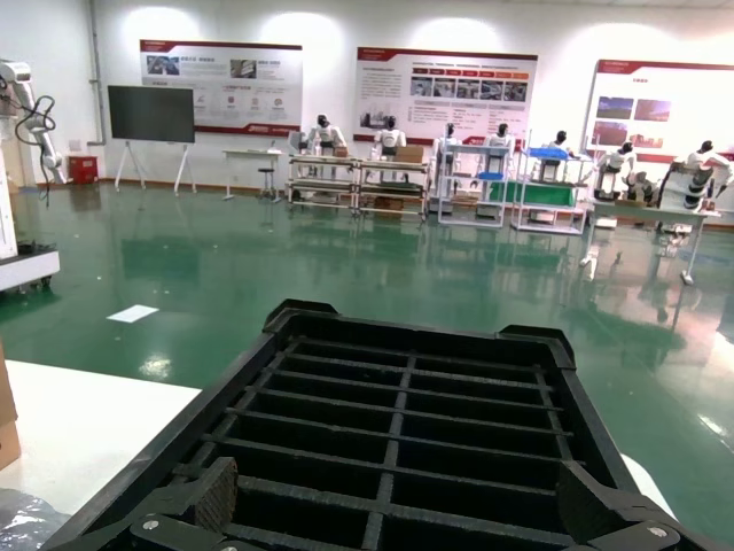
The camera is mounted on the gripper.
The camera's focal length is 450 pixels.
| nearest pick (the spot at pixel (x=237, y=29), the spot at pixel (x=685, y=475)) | The spot at pixel (x=685, y=475). |
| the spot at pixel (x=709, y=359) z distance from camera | 2.56 m. |
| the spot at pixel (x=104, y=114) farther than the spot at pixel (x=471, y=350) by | 6.19 m. |
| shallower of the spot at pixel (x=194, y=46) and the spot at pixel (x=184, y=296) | The spot at pixel (x=184, y=296). |
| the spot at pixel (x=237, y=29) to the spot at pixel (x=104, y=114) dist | 2.43 m. |
